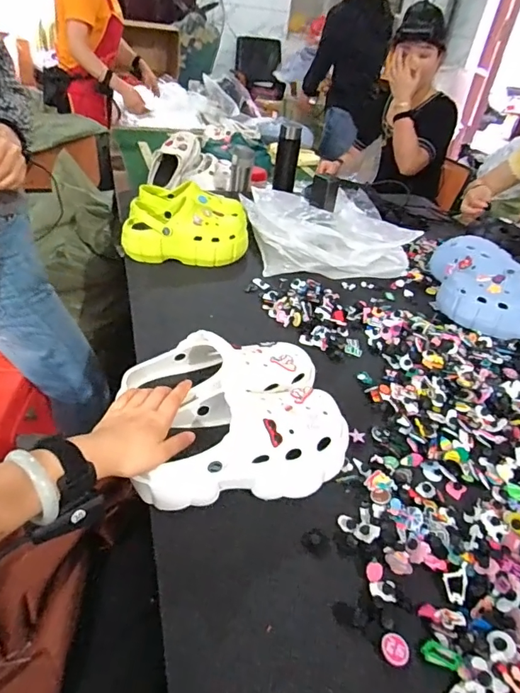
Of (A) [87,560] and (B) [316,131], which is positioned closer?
(A) [87,560]

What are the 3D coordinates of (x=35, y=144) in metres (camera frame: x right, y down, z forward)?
(-0.872, -0.784, 1.766)

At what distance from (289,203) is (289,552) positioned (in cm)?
90.5

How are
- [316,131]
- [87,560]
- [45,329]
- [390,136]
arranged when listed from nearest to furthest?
[87,560] < [45,329] < [390,136] < [316,131]

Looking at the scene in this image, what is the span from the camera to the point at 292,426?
52.8 centimetres

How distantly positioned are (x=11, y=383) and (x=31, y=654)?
0.586 meters

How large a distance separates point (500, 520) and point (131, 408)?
17.44 inches

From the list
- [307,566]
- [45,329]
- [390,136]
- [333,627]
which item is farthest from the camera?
[390,136]

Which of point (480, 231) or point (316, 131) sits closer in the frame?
point (480, 231)

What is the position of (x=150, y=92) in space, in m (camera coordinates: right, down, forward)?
(-0.562, -1.300, 2.324)

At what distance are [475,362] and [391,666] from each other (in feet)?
1.575

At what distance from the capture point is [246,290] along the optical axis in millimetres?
907

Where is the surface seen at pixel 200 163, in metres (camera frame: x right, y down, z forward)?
(-0.204, -0.628, 1.555)

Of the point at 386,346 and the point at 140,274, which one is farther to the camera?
the point at 140,274

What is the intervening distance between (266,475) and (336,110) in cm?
221.6

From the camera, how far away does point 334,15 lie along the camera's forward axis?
81.37 inches

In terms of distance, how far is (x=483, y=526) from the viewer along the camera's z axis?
524 millimetres

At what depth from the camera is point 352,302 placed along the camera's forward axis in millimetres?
901

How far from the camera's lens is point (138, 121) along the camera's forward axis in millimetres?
2250

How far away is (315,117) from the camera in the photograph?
7.726 feet

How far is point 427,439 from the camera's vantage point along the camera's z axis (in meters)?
0.625

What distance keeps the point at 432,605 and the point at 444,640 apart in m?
0.032

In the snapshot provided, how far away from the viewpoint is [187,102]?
244.6cm
